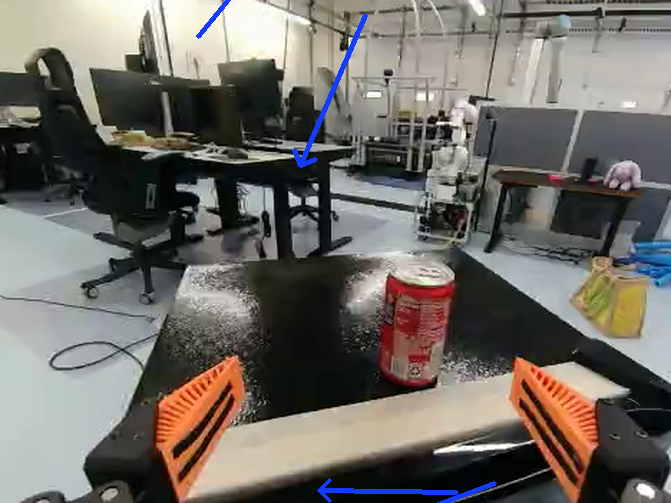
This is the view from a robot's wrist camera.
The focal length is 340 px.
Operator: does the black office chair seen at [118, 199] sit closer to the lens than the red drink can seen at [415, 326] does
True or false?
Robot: False
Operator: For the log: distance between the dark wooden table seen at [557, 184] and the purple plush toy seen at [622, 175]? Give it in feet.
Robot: 1.5 feet
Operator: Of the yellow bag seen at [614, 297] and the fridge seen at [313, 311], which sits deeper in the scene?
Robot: The yellow bag
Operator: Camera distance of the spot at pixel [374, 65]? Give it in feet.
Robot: 24.4 feet
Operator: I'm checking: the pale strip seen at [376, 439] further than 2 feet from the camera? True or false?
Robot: False
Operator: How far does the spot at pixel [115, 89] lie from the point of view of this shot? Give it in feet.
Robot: 8.5 feet
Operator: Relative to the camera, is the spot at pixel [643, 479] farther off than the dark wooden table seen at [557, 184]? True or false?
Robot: False
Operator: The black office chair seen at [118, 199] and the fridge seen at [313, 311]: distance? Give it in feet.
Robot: 6.1 feet
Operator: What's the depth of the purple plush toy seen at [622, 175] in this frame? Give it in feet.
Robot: 8.0 feet
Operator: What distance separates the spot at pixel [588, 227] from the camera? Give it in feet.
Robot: 9.4 feet
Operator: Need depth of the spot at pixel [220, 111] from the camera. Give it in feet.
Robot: 7.5 feet
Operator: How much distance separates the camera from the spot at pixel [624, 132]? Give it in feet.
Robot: 8.8 feet
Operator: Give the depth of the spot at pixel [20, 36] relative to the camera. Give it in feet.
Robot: 15.0 feet
